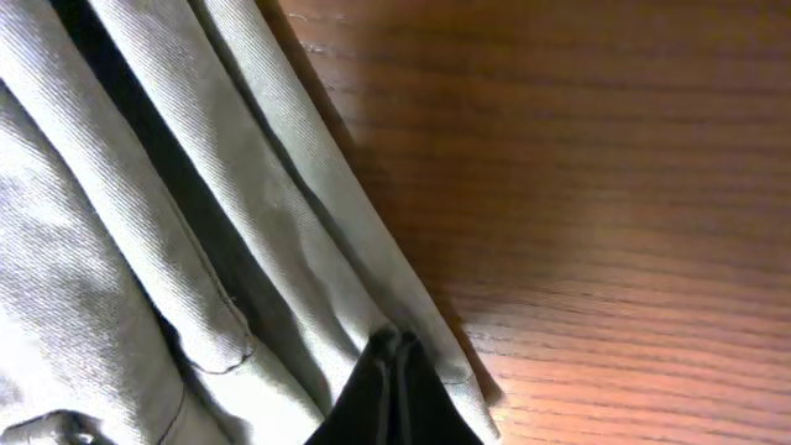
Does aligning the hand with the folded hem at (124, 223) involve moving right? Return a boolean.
False

